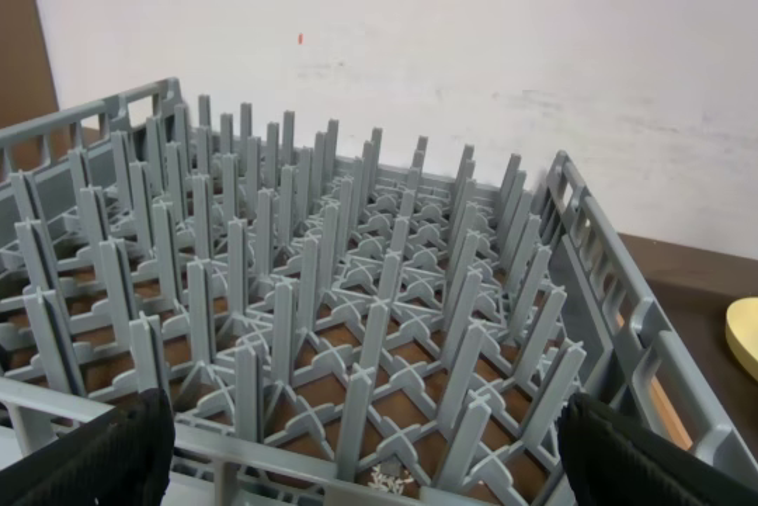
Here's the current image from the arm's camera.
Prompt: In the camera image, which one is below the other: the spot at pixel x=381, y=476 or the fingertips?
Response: the spot at pixel x=381, y=476

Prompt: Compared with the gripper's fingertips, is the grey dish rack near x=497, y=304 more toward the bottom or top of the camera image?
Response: top

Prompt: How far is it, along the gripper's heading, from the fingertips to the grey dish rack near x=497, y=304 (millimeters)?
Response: around 270 millimeters

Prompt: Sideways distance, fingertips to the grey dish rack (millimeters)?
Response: 113 millimeters to the right

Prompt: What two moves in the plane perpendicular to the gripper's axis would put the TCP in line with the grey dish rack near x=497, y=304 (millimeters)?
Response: 113 millimeters to the right, 144 millimeters down

